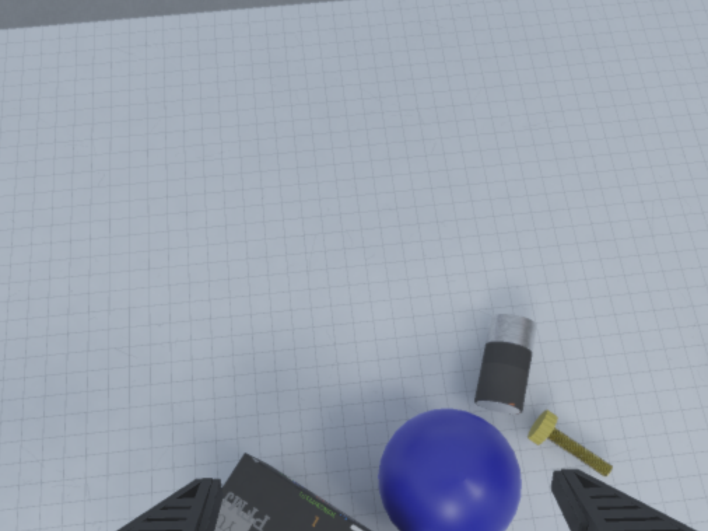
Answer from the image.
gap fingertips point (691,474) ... 0.24 m
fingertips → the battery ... 0.17 m
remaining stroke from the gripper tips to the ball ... 0.07 m
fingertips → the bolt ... 0.19 m
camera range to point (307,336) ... 0.34 m
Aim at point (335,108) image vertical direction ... up
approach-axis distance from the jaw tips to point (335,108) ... 0.29 m
